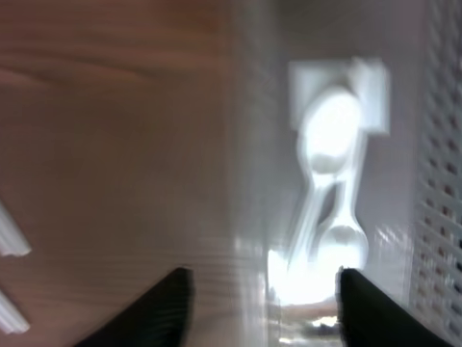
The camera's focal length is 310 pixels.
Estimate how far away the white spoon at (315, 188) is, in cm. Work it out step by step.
Real span ≈ 13.8 cm
Endpoints: (298, 268), (339, 87)
Apparent span = √((339 − 298)² + (268 − 87)²) = 186 px
Distance from the camera = focal length × real span / apparent span = 310 × 13.8 / 186 = 23.0 cm
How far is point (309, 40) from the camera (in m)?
0.211
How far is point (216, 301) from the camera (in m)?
0.256
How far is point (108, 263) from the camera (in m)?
0.254
